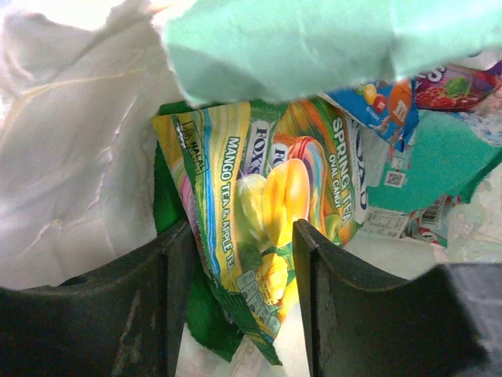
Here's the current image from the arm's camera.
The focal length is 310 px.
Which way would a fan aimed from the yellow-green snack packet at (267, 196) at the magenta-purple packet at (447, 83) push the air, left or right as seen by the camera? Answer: right
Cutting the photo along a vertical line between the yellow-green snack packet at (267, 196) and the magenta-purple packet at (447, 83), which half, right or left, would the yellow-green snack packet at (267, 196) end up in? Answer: left
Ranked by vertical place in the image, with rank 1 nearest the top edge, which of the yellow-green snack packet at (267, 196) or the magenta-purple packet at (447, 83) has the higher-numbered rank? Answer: the yellow-green snack packet
